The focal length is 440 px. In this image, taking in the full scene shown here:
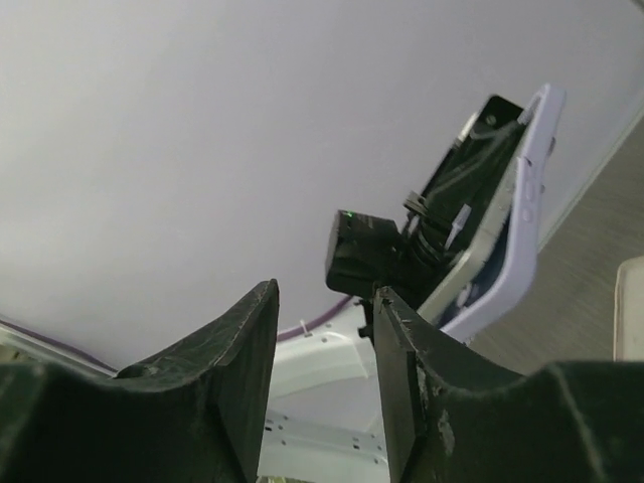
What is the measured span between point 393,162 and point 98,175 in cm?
47.2

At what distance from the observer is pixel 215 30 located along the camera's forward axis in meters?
0.64

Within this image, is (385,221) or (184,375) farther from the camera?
(385,221)

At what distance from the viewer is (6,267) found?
70.7cm

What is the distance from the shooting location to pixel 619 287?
21.39 inches

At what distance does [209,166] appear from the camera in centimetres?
69.5

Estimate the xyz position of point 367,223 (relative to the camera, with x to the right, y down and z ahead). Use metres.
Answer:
(0.039, -0.015, 0.373)

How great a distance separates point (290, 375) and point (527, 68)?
62.7 cm

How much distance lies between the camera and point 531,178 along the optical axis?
18.4 centimetres

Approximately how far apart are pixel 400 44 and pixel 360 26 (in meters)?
0.07

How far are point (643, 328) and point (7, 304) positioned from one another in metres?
0.92

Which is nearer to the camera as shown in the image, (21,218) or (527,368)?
(527,368)

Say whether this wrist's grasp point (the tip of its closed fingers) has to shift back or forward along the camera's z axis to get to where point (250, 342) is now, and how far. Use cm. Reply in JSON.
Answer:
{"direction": "back", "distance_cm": 5.6}

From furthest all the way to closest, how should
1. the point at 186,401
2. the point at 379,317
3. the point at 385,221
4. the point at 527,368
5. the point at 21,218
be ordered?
1. the point at 21,218
2. the point at 527,368
3. the point at 385,221
4. the point at 379,317
5. the point at 186,401

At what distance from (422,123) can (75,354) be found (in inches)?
27.67

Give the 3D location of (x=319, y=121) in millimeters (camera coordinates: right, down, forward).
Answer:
(-4, -191, 693)

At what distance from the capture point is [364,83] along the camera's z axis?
26.95 inches

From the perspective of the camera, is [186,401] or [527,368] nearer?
[186,401]

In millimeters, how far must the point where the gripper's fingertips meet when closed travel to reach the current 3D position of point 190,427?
94

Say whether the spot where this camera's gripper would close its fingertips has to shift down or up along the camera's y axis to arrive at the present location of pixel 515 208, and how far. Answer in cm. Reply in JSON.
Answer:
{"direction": "up", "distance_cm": 3.0}

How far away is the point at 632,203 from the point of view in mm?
599

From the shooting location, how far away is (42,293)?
724mm

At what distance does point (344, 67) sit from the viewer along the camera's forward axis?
2.214ft

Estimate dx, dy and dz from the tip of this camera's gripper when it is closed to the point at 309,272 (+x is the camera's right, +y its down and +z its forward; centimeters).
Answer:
(-2.2, 3.6, 61.2)

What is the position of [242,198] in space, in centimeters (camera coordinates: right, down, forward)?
(-13.0, -7.0, 71.5)

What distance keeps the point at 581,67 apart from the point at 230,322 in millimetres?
826

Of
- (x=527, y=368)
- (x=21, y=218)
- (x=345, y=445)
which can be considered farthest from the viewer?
(x=21, y=218)
